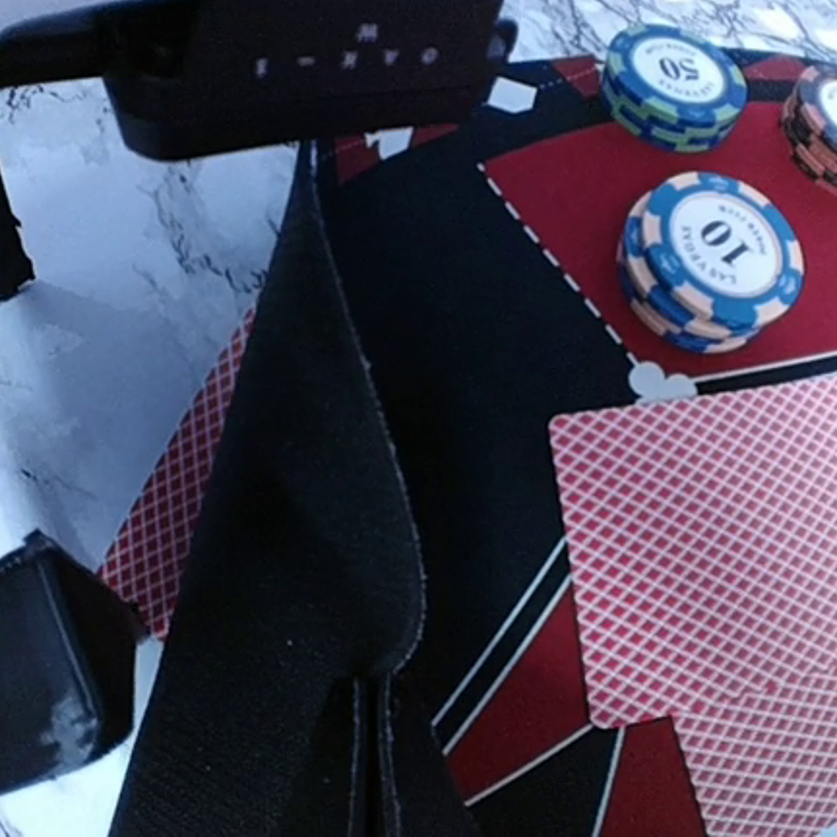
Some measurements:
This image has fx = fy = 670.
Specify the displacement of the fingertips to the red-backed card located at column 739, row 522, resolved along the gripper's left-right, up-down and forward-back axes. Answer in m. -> 0.076 metres to the right; 0.007 metres up; 0.032 metres forward
